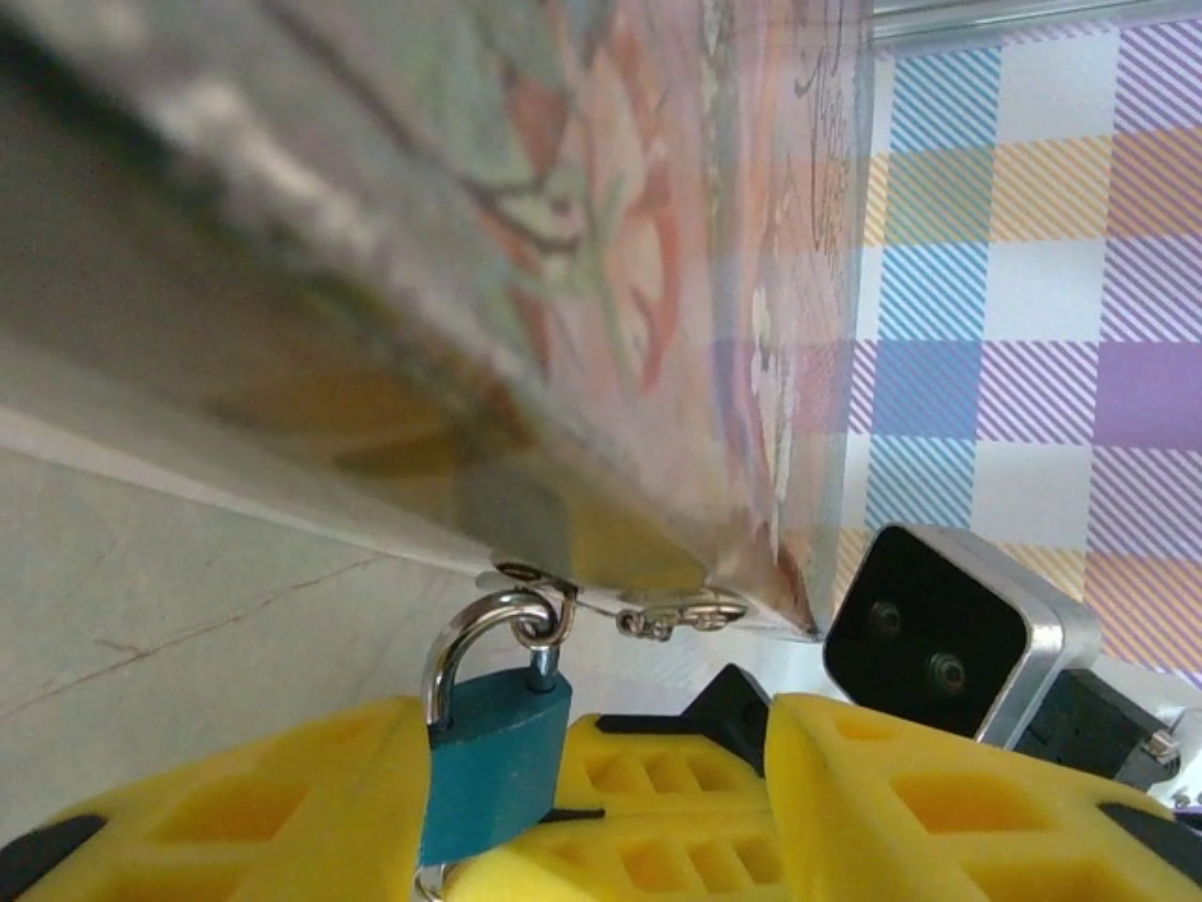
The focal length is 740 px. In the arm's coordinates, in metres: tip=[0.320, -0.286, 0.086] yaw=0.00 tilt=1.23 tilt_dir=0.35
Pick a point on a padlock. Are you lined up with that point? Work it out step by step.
Padlock: pixel (498, 724)
Where the gripper would land if it went straight down: (456, 707)
Gap right in the image ≈ 0.003 m
Gap up in the image ≈ -0.003 m
Image right, in the arm's axes = (cos(yaw), sin(yaw)) = (cos(0.00), sin(0.00)) = (1.000, 0.000)
Image up, in the arm's axes = (-sin(yaw), cos(yaw)) = (0.000, 1.000)
Move = gap right × image right + gap up × image up = 0.003 × (1.000, 0.000) + (-0.003) × (0.000, 1.000) = (0.003, -0.003) m
New position = tip + move = (0.320, -0.286) + (0.003, -0.003) = (0.323, -0.289) m
Distance to move = √(0.003² + (-0.003)²) = 0.004 m
Lined up (within 0.02 m)? 0.004 < 0.02, so yes
